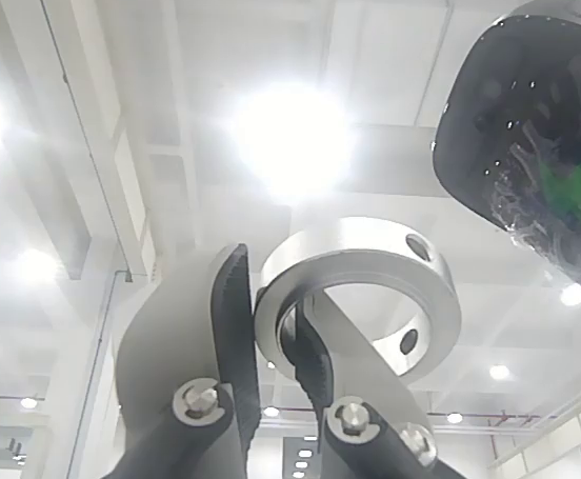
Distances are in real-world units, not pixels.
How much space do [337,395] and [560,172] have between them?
0.902 feet

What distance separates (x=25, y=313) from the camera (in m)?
4.229

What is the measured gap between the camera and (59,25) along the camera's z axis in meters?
2.345

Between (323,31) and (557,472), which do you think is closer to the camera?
(323,31)

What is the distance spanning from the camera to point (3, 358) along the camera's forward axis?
4698 millimetres

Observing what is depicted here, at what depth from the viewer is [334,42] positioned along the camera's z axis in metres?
2.821

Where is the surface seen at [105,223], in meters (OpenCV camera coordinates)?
(-1.275, -0.110, 3.482)

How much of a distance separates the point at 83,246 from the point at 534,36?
3905mm

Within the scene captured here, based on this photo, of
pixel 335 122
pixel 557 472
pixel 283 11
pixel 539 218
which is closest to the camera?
pixel 539 218

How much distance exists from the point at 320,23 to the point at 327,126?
0.643 meters

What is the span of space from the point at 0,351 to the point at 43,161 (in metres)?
2.410

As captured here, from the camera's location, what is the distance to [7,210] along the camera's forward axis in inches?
134.43

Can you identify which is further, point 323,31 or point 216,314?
point 323,31

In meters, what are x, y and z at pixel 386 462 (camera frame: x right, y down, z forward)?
(0.016, 0.036, 0.077)

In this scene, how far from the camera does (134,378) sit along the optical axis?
0.317ft

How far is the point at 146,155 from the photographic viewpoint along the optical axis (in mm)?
3269

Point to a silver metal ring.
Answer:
(346, 242)

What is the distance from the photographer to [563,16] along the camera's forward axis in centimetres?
30.2
